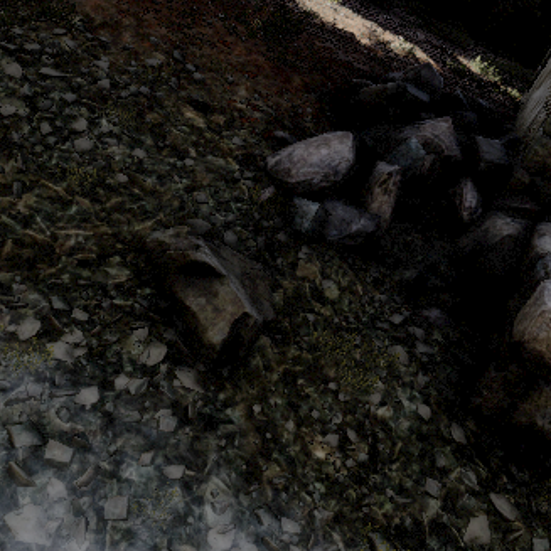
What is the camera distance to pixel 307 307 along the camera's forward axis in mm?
4866

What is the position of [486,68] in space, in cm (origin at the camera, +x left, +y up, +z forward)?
(-480, 468, 1281)

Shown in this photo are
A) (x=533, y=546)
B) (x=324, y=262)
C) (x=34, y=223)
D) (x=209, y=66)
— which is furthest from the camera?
(x=209, y=66)

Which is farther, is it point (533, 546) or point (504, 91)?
point (504, 91)

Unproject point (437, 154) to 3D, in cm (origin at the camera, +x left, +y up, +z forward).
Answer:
(-177, 131, 606)

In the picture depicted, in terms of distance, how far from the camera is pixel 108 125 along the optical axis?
18.2 feet

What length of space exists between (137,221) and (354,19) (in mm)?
7859

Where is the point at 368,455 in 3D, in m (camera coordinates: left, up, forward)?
(-0.71, -1.38, 4.03)

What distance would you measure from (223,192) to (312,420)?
2513mm

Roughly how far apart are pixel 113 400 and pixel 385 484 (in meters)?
2.10

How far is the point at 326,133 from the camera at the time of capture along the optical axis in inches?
241

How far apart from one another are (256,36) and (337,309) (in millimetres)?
4487

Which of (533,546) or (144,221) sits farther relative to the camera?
(144,221)

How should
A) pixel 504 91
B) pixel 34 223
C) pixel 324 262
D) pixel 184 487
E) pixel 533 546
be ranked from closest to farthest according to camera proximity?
pixel 184 487
pixel 533 546
pixel 34 223
pixel 324 262
pixel 504 91

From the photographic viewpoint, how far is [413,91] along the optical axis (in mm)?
7029

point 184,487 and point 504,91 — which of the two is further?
point 504,91

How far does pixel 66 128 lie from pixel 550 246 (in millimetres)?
4696

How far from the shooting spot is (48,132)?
17.0 ft

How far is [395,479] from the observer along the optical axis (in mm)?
4009

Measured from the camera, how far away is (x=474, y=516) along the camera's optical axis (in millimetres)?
4016

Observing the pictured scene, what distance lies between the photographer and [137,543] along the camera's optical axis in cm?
316

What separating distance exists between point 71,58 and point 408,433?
5234mm

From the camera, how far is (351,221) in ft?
18.0
